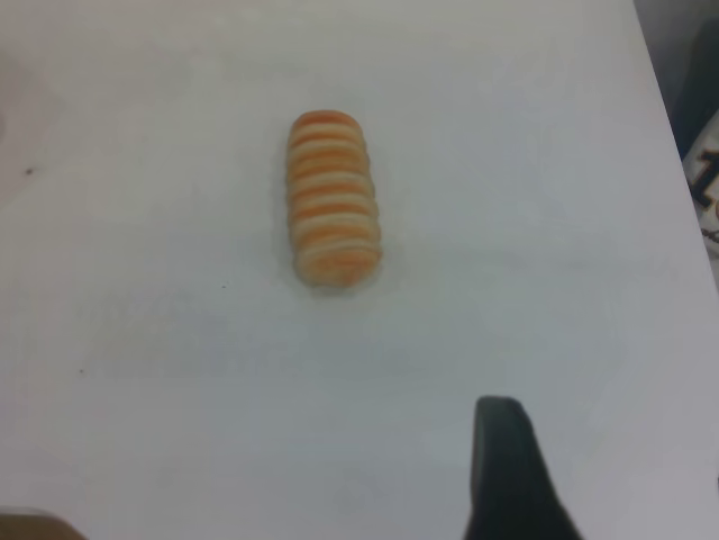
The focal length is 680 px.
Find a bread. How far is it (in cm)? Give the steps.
Position in the image: (333, 196)
Endpoints: (286, 204), (376, 194)
Span in the image = √((376 − 286)² + (204 − 194)²) = 91 px
Physical span ≈ 6.3 cm
Distance from the camera = focal length × physical span ÷ span in the image = 680 × 6.3 ÷ 91 = 47.1 cm
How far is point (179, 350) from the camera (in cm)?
44.1
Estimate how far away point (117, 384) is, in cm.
42.7
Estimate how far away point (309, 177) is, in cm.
47.6
